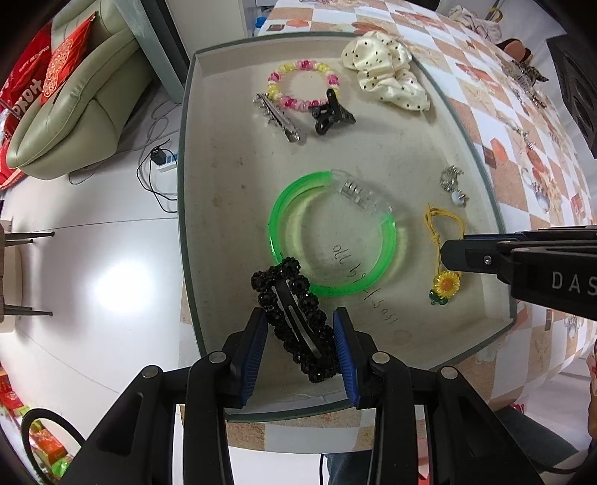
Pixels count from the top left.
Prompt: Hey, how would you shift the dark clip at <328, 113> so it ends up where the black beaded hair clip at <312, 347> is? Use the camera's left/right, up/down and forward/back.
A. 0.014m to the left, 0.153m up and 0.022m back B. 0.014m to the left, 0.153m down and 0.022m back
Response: B

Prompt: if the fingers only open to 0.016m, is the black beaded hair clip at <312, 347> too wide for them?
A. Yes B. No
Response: A

